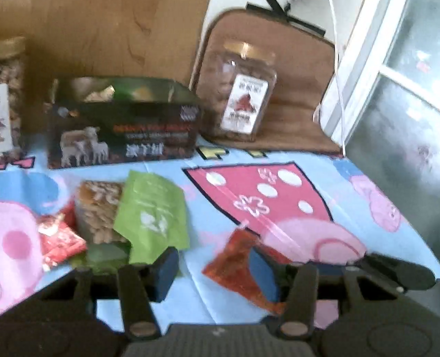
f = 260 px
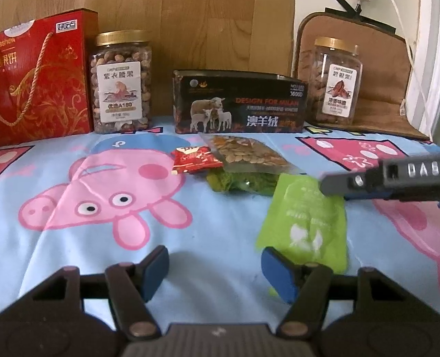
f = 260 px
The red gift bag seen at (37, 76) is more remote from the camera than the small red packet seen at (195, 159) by 1.9 inches.
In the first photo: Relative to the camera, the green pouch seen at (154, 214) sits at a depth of 8.7 inches.
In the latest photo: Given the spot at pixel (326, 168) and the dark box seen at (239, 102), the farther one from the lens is the dark box seen at (239, 102).
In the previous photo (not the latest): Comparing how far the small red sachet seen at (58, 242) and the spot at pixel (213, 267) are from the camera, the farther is the spot at pixel (213, 267).
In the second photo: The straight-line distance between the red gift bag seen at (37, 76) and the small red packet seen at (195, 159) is 11.3 inches.
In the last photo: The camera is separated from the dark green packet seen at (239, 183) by 8.6 inches.
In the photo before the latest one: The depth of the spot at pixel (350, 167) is 20.0 inches.
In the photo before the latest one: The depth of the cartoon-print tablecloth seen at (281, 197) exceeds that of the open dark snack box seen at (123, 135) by 2.0 inches.
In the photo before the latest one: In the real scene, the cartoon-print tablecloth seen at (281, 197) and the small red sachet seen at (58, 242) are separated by 10.6 inches, point to point.
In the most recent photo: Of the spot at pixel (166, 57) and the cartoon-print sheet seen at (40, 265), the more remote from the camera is the spot at pixel (166, 57).
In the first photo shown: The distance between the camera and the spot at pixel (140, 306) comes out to 2.6 inches.
